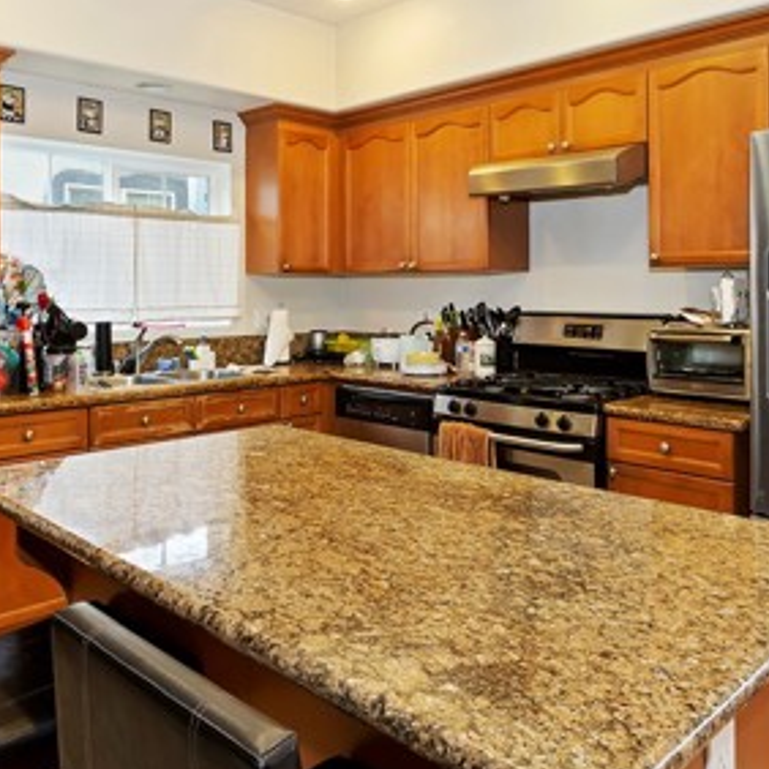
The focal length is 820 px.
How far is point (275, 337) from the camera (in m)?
4.461
